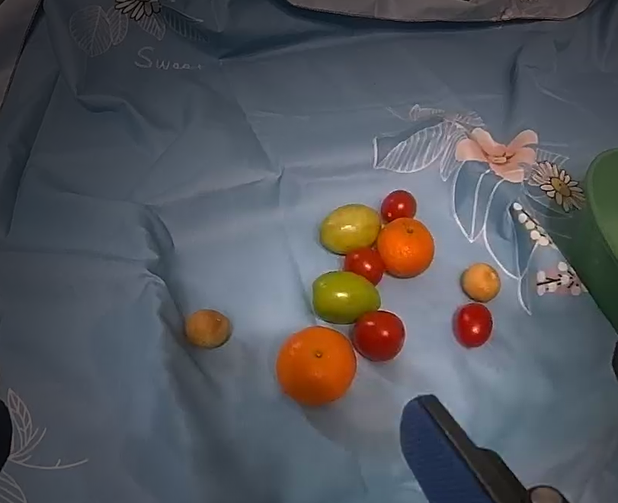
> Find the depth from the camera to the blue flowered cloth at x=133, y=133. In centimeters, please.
42.8 centimeters
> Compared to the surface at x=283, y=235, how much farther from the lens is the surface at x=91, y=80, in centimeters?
10.7 centimeters
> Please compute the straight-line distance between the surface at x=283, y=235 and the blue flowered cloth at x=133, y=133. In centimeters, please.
19.7 centimeters
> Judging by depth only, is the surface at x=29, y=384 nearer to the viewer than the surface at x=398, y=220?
yes
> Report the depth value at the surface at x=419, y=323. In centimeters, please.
31.1 centimeters
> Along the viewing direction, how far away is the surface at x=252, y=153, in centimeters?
37.6 centimeters
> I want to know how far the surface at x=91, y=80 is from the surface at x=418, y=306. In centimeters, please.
41.9 centimeters
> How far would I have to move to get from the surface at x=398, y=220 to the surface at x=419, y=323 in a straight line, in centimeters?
7.3 centimeters
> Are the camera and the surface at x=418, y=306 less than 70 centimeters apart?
yes
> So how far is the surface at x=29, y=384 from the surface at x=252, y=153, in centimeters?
24.6 centimeters
